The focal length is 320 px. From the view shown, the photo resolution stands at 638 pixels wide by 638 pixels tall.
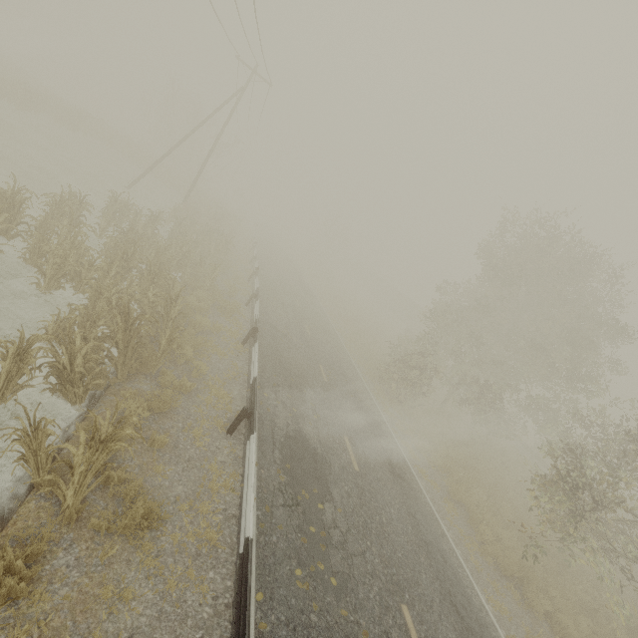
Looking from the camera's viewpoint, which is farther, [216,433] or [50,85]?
[50,85]

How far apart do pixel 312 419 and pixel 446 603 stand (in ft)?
19.0

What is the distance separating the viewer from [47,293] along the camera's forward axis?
9.08 m

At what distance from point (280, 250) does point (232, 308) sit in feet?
104

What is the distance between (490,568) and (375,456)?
504 cm

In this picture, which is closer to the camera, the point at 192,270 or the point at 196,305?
the point at 196,305

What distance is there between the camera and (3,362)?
5.33 meters

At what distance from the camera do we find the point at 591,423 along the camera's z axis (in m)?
14.3

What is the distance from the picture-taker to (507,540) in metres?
12.5

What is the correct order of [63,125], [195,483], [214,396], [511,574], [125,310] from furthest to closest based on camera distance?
[63,125] > [511,574] > [214,396] > [125,310] > [195,483]

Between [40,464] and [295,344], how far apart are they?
11.8 meters

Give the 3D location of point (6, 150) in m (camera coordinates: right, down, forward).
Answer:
(-16.10, -8.71, 16.44)

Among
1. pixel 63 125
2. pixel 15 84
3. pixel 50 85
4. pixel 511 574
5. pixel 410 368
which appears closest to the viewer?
pixel 511 574

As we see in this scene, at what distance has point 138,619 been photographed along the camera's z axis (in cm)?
429

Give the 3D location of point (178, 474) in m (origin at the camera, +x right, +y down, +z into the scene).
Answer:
(-2.84, 3.15, 6.48)

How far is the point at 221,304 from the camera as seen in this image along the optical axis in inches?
576

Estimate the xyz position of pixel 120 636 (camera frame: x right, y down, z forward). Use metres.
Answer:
(-2.50, 4.00, 4.02)

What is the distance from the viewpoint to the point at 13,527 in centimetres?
442
